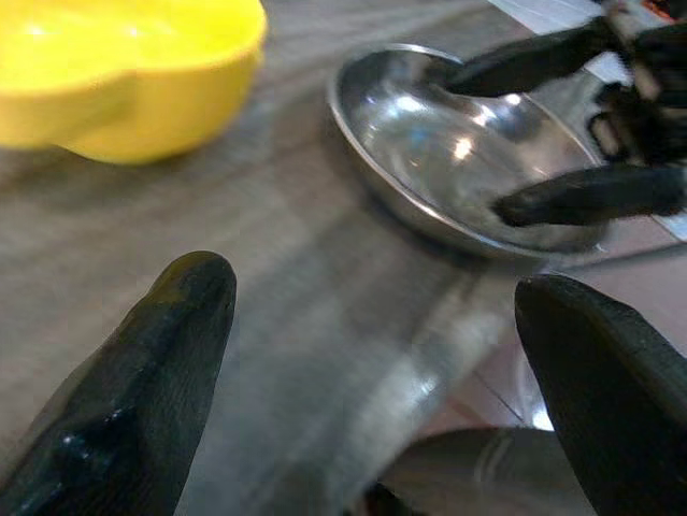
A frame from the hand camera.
- lens-to-pixel (548, 378) distance: 9 centimeters
- more distant of pixel (184, 146) / pixel (563, 441): pixel (184, 146)
- depth at pixel (643, 319): 7 centimeters
- pixel (53, 26) distance to camera: 18 centimeters
- pixel (95, 104) camera distance: 11 centimeters
- depth reading for pixel (652, 209): 16 centimeters
- point-to-point distance pixel (652, 209)–pixel (53, 26): 25 centimeters
